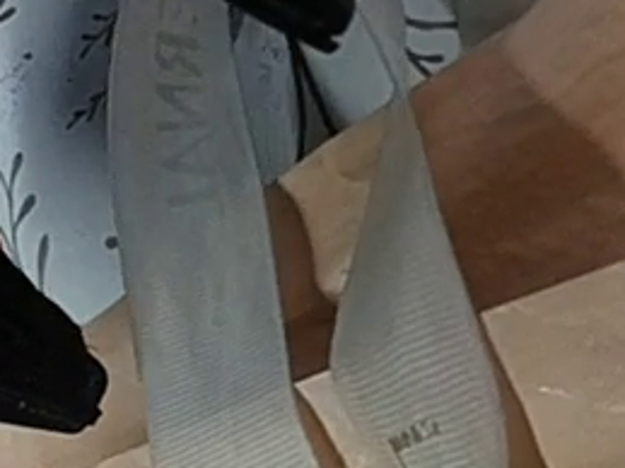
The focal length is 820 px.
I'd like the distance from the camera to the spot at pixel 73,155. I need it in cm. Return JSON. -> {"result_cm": 17.6}
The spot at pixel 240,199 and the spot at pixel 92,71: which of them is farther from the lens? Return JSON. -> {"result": "spot at pixel 92,71"}
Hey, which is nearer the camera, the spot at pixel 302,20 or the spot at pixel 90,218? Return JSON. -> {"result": "spot at pixel 302,20"}
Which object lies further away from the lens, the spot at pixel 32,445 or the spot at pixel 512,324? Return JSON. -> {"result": "spot at pixel 32,445"}
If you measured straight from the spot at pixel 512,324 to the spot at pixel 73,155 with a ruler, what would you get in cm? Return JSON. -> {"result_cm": 12.1}
